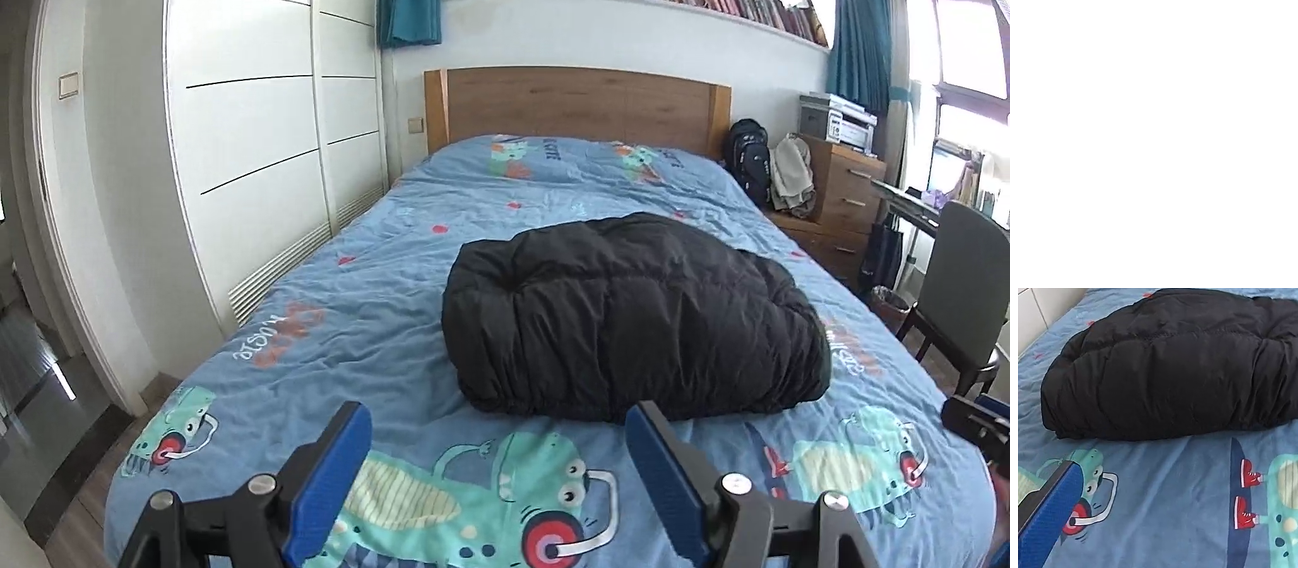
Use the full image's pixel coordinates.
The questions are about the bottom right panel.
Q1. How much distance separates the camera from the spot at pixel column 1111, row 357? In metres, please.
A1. 0.443 metres

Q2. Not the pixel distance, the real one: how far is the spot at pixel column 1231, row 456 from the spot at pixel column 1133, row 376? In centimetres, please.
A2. 19.4 centimetres

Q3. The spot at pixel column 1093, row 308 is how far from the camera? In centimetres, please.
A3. 123.6 centimetres

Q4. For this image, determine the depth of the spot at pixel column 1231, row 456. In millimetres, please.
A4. 402 millimetres

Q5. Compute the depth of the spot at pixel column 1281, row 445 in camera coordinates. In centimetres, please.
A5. 38.3 centimetres

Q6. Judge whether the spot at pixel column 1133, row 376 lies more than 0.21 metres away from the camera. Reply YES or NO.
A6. YES

